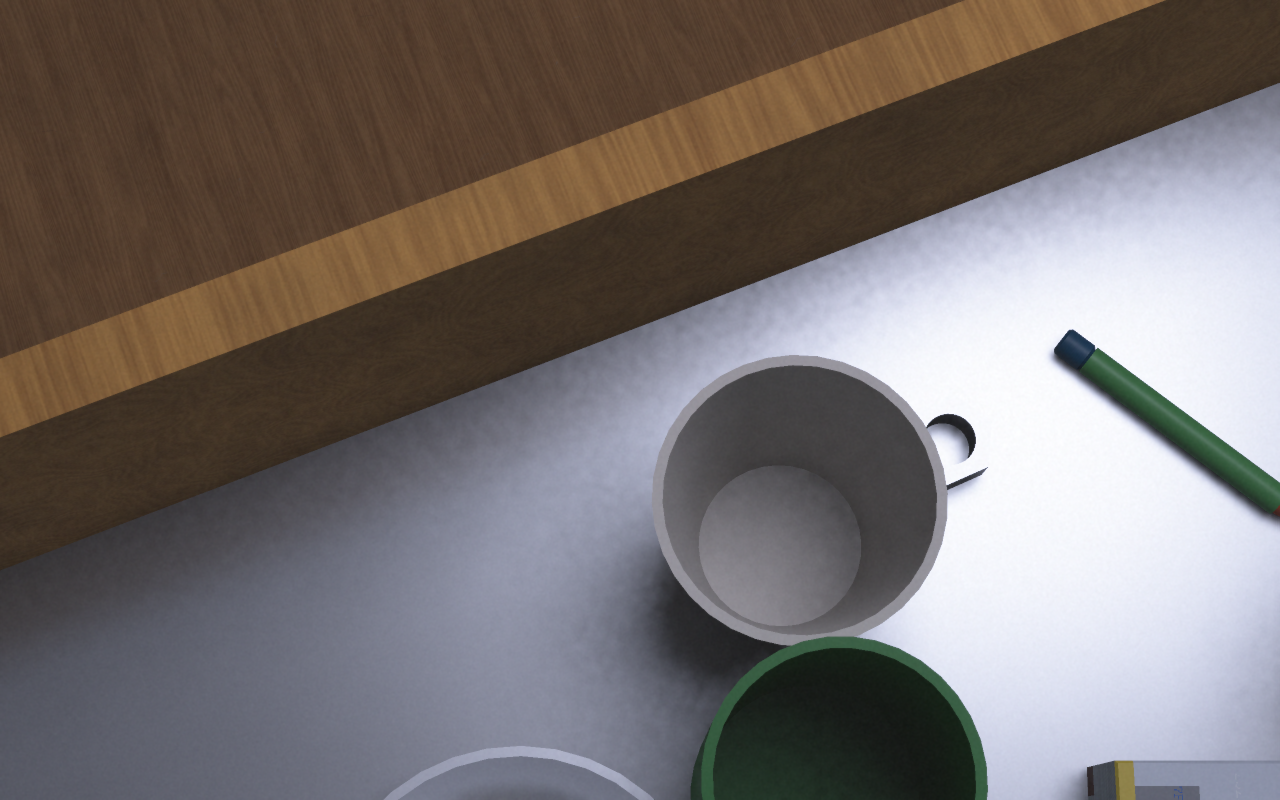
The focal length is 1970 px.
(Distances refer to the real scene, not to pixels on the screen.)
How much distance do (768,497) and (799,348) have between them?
0.051 m

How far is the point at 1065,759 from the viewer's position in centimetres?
60.9

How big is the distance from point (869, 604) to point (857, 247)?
5.43 inches

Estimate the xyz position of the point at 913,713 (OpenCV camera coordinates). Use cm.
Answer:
(7.8, 8.9, 56.0)

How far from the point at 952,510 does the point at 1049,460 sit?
36 millimetres

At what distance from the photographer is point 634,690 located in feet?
2.016

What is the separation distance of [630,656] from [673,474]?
3.31 inches

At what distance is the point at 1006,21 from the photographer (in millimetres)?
532

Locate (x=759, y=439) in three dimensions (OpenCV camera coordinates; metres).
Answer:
(0.037, 0.012, 0.603)

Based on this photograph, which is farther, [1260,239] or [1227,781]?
[1260,239]

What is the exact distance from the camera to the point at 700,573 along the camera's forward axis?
1.977ft

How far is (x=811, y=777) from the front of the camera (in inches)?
23.78

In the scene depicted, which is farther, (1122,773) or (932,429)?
(932,429)

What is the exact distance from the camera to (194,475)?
606 millimetres

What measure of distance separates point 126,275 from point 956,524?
106.9 cm

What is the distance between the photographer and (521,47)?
1603 millimetres

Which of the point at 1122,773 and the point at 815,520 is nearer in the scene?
the point at 1122,773

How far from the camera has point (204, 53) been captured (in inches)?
63.07

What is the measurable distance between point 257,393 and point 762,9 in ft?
3.689

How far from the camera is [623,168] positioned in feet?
1.712

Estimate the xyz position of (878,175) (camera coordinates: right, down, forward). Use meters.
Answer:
(0.071, -0.067, 0.585)
